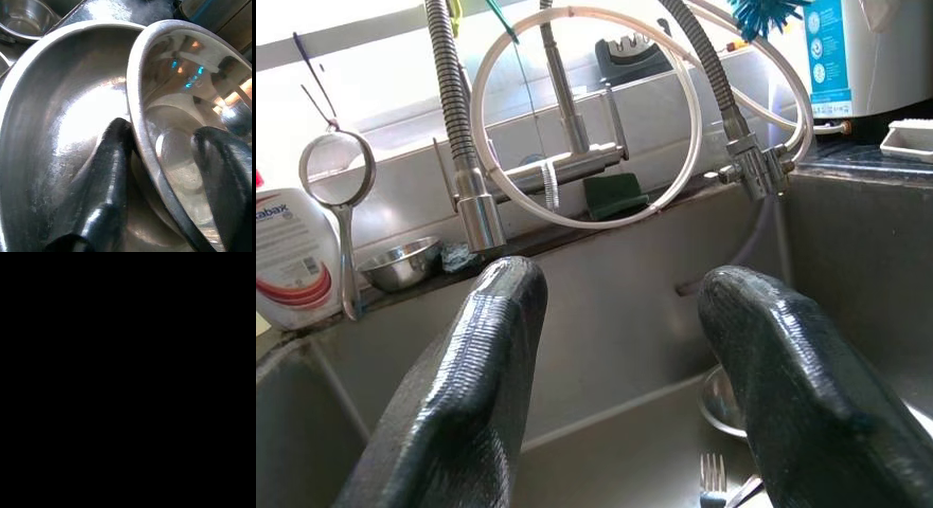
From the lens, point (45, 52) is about 9.4 cm away.
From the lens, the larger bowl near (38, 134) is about 9.9 cm away.
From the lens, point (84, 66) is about 12.3 cm away.
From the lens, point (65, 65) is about 11.0 cm away.
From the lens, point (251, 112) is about 16.2 cm away.
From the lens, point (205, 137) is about 8.7 cm away.
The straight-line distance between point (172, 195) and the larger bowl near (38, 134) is 6.4 cm.
